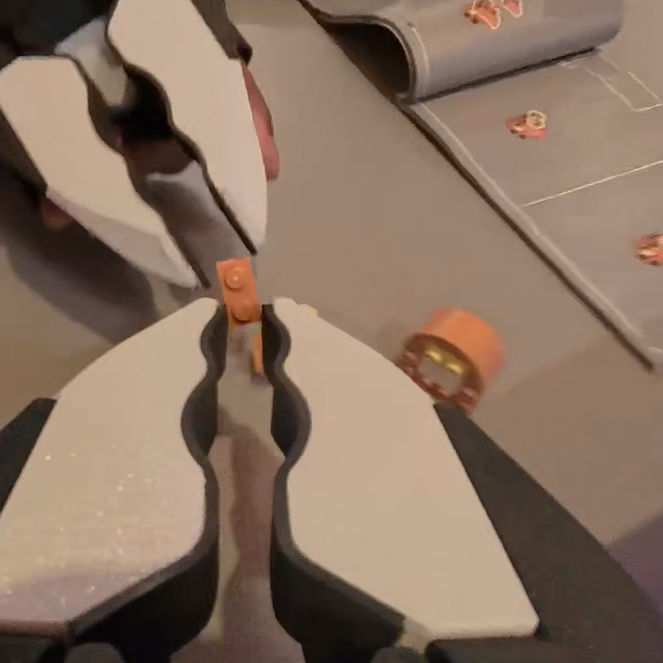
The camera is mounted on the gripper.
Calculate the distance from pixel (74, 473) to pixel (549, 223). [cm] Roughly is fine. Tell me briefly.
It comes to 26 cm.
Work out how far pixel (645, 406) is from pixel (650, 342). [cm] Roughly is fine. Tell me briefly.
The distance is about 3 cm.
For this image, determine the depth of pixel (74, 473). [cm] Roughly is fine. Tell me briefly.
That's 8 cm.
